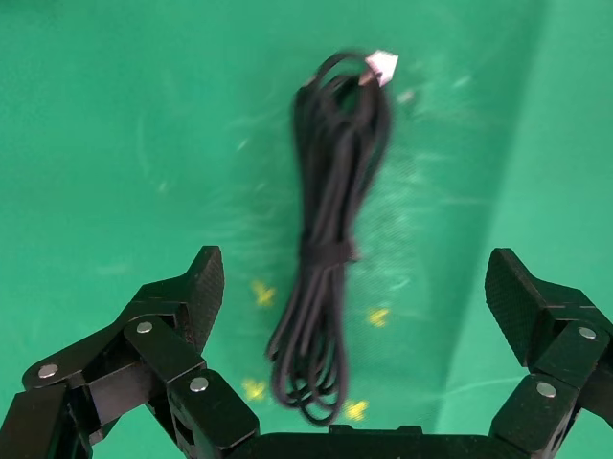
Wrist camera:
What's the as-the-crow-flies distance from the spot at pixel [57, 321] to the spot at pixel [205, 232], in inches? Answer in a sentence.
Measured point to point, the spot at pixel [57, 321] and the spot at pixel [205, 232] are 4.1 in apart.
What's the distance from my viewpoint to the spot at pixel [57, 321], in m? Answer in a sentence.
The spot at pixel [57, 321] has a depth from the camera of 0.247 m.
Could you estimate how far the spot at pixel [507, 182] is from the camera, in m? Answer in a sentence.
The camera is separated from the spot at pixel [507, 182] by 0.205 m.
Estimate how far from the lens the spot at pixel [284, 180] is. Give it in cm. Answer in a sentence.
The spot at pixel [284, 180] sits 21.6 cm from the camera.
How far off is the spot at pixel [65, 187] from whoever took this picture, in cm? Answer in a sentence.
Relative to the camera, the spot at pixel [65, 187] sits at a depth of 22.8 cm.
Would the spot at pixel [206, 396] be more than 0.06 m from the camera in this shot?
Yes.
